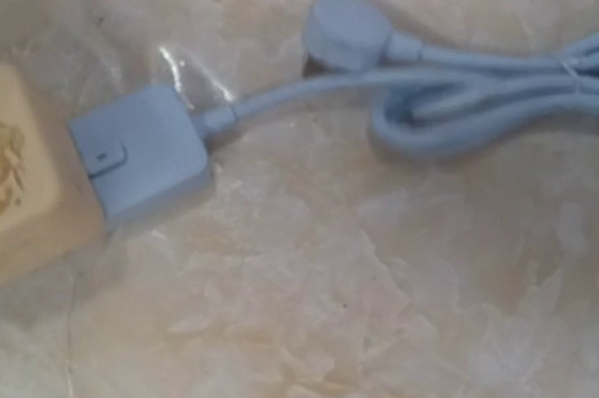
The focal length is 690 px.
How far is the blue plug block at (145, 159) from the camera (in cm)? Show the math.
Physical size ≈ 4.6 cm
Edge pixels: (119, 98), (163, 200)
Size in the image = √((163 - 119)² + (200 - 98)²) = 111 px
Depth = focal length · physical size / size in the image = 690 · 4.6 / 111 = 28.6 cm
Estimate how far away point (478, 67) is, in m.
0.292
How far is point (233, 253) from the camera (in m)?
0.289
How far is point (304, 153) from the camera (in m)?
0.300
